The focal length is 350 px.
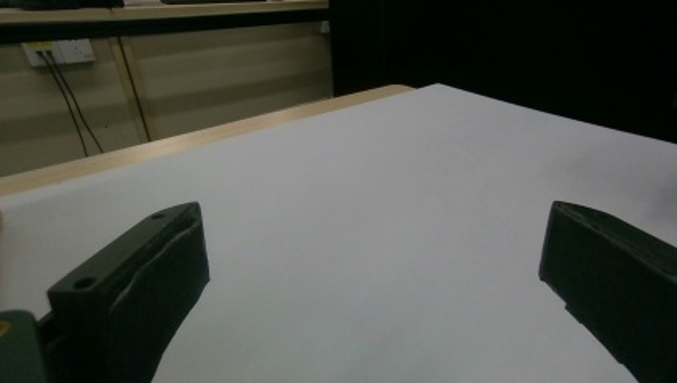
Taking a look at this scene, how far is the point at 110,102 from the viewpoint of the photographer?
1.260 meters

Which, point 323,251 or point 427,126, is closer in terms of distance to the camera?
point 323,251

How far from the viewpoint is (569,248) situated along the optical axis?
74mm

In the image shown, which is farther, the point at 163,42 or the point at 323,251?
the point at 163,42

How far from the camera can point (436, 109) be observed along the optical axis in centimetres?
54.4

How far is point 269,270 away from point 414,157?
0.228m

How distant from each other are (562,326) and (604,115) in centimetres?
69.1

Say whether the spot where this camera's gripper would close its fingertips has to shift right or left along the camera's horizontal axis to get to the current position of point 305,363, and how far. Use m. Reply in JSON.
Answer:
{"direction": "left", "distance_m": 0.027}

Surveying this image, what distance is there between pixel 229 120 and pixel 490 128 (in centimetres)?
139.1

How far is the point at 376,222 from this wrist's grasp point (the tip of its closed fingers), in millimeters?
182

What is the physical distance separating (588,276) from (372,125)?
42.6cm

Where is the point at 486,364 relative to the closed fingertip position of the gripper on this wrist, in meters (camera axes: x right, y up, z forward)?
(0.071, -0.087, 0.075)

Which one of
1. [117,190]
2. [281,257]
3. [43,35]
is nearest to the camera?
[281,257]

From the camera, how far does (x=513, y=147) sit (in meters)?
0.426

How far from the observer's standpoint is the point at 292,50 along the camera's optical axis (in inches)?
68.27

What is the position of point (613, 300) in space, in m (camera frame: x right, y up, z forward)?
(0.051, -0.020, 0.064)

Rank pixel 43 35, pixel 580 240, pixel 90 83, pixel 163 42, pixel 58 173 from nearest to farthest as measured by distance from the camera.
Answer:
pixel 580 240
pixel 58 173
pixel 43 35
pixel 90 83
pixel 163 42

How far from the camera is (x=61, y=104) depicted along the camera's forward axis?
1.156m

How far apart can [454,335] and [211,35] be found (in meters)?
1.539

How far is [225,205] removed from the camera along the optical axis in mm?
313

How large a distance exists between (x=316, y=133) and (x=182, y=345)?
314 mm

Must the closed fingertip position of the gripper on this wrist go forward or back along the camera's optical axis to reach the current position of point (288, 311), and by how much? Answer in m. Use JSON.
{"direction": "forward", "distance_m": 0.101}

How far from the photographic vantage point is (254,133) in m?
0.451

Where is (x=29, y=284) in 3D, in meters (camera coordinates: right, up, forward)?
(-0.206, -0.062, 0.230)

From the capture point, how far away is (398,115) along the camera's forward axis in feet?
1.688

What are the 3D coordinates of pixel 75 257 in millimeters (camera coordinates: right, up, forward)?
(-193, -48, 252)
